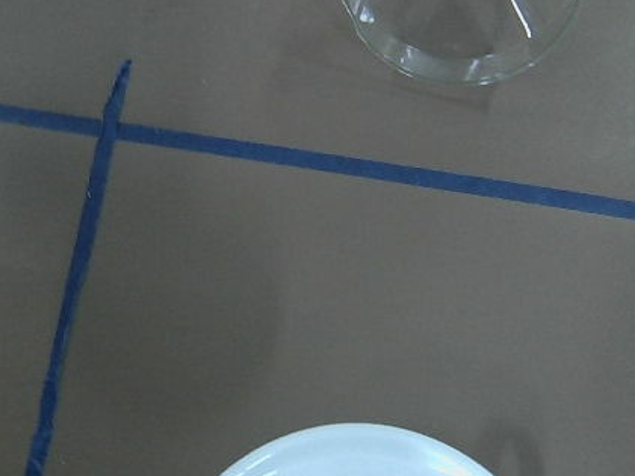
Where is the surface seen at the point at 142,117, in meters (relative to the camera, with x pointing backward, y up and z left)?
(-0.380, 0.065, 0.093)

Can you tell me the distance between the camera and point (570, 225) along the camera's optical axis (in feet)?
1.207

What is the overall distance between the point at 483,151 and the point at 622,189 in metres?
0.075

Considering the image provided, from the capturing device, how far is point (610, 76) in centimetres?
38.1

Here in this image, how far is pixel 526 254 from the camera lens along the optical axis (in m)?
0.366

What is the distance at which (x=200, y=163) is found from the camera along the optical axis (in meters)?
0.375

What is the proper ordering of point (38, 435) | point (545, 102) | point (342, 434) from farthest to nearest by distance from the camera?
point (545, 102), point (38, 435), point (342, 434)

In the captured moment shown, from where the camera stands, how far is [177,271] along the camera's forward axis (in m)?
0.366

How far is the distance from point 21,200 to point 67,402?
0.361 ft

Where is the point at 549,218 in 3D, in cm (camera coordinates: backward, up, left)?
(-36.8, 1.0, -12.1)

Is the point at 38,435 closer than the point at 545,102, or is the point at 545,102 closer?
the point at 38,435

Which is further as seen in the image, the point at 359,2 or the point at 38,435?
the point at 359,2

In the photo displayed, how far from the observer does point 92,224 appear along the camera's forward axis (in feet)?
1.216

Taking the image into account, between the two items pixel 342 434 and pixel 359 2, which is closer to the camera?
pixel 342 434

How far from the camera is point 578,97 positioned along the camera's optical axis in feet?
1.244

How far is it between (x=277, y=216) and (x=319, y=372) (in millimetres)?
84

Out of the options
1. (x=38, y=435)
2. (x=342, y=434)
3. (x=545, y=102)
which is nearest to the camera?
(x=342, y=434)

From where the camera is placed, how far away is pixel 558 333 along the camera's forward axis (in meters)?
0.359

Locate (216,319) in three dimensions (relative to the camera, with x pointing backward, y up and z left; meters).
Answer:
(-0.362, -0.042, 0.052)

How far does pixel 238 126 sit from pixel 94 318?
0.126 m

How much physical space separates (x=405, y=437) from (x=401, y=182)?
0.693ft

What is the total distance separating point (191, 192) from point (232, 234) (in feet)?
0.103

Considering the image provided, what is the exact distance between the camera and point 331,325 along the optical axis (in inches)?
14.20
